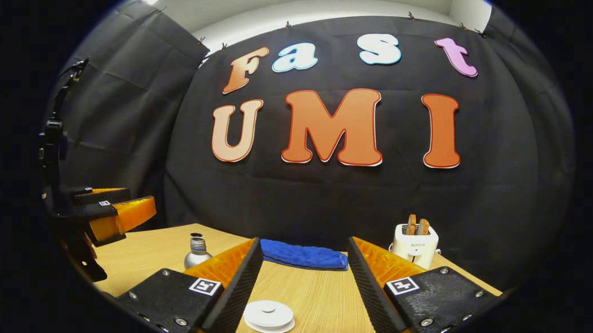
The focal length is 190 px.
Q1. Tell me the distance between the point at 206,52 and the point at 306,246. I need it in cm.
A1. 192.0 centimeters.

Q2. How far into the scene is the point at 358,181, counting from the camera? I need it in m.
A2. 0.597 meters.

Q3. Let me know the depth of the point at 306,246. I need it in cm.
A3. 66.0 centimeters.

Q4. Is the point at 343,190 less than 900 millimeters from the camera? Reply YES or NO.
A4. YES.

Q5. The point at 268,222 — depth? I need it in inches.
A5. 28.2 inches.

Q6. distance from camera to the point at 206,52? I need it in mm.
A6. 1246 millimeters.

